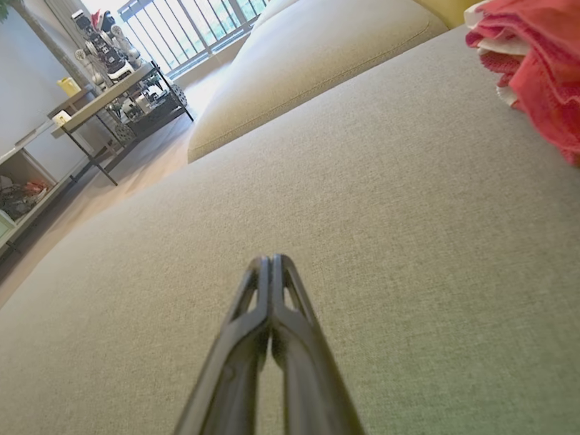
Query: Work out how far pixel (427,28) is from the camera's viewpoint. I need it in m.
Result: Depth: 0.626 metres.
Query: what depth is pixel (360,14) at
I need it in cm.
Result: Around 80.4 centimetres.
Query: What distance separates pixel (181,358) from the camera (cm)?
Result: 23.0 centimetres or so.
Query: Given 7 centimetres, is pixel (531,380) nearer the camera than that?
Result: No
